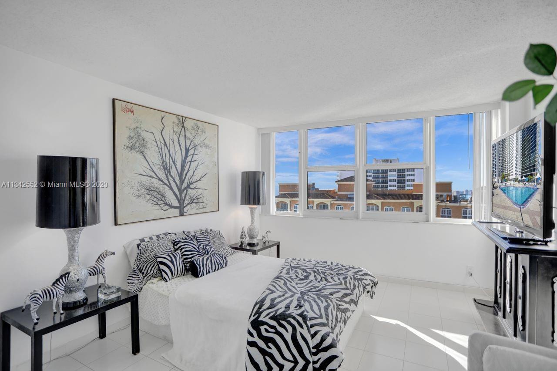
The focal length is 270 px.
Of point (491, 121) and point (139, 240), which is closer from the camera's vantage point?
point (139, 240)

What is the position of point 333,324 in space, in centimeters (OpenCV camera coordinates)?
(39, 99, 193)

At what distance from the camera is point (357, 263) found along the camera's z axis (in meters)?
4.18

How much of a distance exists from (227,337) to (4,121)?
2.30m

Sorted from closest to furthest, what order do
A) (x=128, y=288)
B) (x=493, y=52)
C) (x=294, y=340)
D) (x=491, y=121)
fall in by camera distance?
(x=294, y=340)
(x=493, y=52)
(x=128, y=288)
(x=491, y=121)

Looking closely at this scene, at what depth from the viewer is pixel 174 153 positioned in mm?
3326

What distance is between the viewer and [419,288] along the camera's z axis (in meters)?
3.76

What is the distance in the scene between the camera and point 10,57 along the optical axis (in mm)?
2031

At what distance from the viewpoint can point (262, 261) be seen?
10.5ft

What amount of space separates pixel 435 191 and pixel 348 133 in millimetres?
1544

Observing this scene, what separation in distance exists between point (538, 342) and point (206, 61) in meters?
3.23

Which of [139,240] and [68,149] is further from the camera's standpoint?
[139,240]

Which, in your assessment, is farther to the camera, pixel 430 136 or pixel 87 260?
pixel 430 136

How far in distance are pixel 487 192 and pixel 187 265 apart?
3.76m

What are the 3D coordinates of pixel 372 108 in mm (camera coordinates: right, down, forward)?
(1284, -1053, 3695)

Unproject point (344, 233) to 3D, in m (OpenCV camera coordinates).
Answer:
(1.04, 0.76, 4.29)

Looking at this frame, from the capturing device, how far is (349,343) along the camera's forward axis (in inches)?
98.0

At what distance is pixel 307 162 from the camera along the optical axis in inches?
189

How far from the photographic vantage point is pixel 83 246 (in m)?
2.45

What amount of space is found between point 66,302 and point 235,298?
125cm

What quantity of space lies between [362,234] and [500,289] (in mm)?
1700

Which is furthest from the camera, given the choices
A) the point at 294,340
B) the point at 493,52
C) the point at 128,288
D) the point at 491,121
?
the point at 491,121

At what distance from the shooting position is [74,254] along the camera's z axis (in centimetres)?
212
